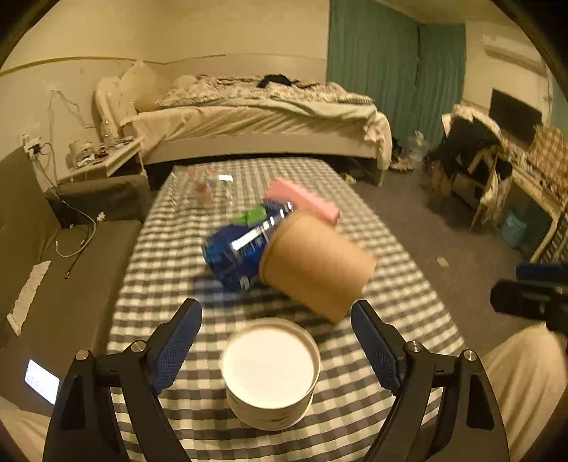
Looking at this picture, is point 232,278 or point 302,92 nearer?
point 232,278

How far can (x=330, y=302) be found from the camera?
0.174m

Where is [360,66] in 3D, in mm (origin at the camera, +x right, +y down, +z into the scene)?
(1188, -2478, 2147)

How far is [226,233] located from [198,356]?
0.121 m

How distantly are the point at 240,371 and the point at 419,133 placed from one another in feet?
9.641

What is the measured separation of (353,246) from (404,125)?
3.782m

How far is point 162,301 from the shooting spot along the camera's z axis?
0.697 feet

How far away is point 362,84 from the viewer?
232.6cm

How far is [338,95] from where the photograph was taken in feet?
4.183

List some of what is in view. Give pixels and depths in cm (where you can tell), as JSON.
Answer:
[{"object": "clear container", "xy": [202, 186]}, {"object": "brown paper cup", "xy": [318, 268], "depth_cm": 17.7}, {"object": "pink box", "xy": [302, 200], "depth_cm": 27.7}, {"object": "blue bottle", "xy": [241, 253], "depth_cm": 19.7}]

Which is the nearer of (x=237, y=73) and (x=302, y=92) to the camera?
(x=302, y=92)

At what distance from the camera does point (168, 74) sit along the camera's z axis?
6.179 ft

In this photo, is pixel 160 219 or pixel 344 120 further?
pixel 344 120

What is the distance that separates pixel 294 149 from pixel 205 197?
117.5cm

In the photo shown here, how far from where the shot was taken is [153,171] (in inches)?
56.10

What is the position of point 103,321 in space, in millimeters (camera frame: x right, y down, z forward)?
(-426, 193, 391)

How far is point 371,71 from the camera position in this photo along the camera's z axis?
86.44 inches

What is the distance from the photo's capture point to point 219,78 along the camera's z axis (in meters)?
1.700
